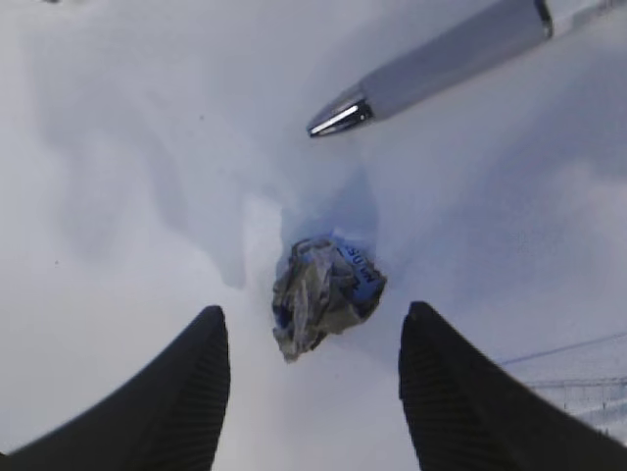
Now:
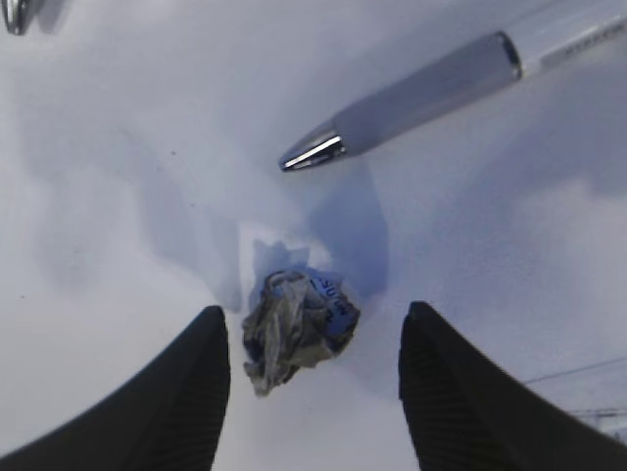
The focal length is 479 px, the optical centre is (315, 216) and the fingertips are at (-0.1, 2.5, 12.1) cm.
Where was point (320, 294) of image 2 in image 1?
[347, 261]
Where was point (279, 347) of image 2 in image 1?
[307, 314]
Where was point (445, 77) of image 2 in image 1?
[474, 37]
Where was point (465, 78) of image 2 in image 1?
[495, 37]
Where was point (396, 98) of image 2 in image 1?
[424, 61]
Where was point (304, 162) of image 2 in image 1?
[330, 128]
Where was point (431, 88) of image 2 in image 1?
[460, 49]
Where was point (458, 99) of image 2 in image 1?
[487, 60]
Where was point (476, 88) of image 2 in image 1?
[506, 49]
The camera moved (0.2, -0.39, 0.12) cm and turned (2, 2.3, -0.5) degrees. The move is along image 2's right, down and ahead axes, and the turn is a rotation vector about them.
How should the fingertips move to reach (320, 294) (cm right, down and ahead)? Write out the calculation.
Match in image 1: (347, 261)
Lens distortion: small
Corrected for the turn = (347, 261) rotated by (-2, -2.3, 0.5) degrees = (327, 278)
Parallax in y = 278 - 294 = -16 px
Pixels from centre = 278 - 216 = 62 px
Depth = (focal length × move down - pixels from centre × move ahead) / parallax = (479 × (-0.39) - 62 × 0.12) / (-16) = (-186.81 - 7.44) / (-16) = -194.25 / (-16) = 12.1 cm
Right of the camera = (x - centre x) × depth / focal length = (320 - 315) × 12.1 / 479 = 0.1 cm
Down from the camera = (y - centre y) × depth / focal length = (294 - 216) × 12.1 / 479 = 2.0 cm
Offset = (right, down, depth) - fingertips = (0.1, 2.0, 12.1) - (-0.1, 2.5, 12.1) = (0.2, -0.5, 0.0) cm
Is that point where the fingertips would close? yes
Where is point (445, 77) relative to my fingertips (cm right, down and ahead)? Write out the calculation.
Match in image 1: (474, 37)
Lens distortion: small, but there's too little parallax to triangulate reliably
Depth by eye ≈ 10.3 cm
Right of the camera = (x - centre x) × depth / focal length = (445 - 315) × 10.3 / 479 = 2.8 cm
Down from the camera = (y - centre y) × depth / focal length = (77 - 216) × 10.3 / 479 = -3.0 cm
Offset = (right, down, depth) - fingertips = (2.8, -3.0, 10.3) - (-0.1, 2.5, 12.1) = (2.9, -5.5, -1.8) cm
Is that point where the fingertips would close? no
